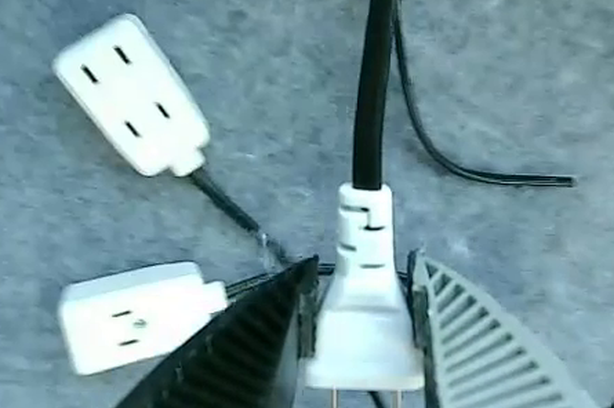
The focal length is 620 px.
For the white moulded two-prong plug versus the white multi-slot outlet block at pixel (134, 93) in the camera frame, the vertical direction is down.
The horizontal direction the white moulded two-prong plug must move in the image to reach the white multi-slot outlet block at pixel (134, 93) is left.
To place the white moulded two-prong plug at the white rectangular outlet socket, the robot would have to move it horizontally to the left in the image.
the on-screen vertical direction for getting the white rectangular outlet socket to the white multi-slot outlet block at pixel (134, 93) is up
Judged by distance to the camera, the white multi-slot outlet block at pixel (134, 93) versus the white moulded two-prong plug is farther.
